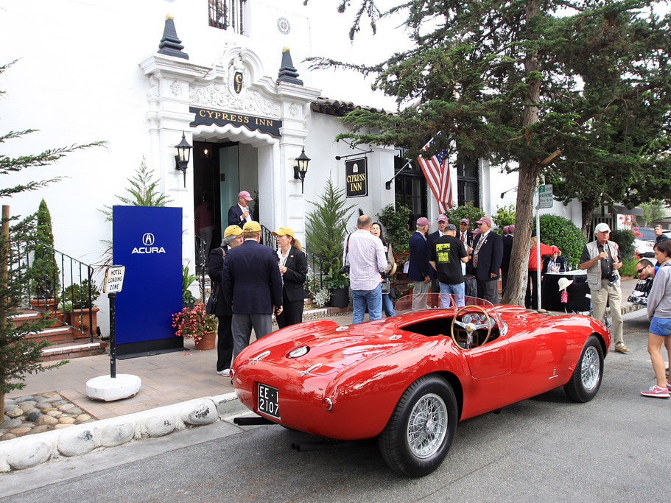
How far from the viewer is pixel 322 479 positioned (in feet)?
11.7

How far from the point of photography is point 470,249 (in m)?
9.64

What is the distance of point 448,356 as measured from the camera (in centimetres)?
376

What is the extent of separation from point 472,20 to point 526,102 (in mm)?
1850

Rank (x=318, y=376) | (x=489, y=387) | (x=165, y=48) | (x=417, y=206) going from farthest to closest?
(x=417, y=206) > (x=165, y=48) > (x=489, y=387) > (x=318, y=376)

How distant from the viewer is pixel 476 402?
156 inches

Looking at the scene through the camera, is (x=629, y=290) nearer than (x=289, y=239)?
No

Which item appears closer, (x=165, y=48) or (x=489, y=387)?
(x=489, y=387)

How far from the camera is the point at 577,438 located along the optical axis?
4237 mm

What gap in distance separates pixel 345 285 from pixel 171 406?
6.17 meters

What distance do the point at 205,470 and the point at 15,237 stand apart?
2.48 metres

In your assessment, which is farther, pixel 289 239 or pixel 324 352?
pixel 289 239

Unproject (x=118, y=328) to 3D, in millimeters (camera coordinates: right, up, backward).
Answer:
(-2910, -1029, -6967)

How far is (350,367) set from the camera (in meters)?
3.36

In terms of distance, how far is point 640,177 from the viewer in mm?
8371

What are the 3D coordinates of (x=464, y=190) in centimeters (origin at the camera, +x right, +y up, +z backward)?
(388, 184, -1561)

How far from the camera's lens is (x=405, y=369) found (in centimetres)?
345

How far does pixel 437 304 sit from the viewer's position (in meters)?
4.88

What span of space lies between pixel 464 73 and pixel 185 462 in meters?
6.98

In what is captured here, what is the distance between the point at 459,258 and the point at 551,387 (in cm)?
381

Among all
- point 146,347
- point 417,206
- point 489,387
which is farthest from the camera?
point 417,206

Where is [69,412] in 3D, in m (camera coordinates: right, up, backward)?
(-2.48, -1.50, -4.84)

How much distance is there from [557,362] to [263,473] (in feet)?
9.12
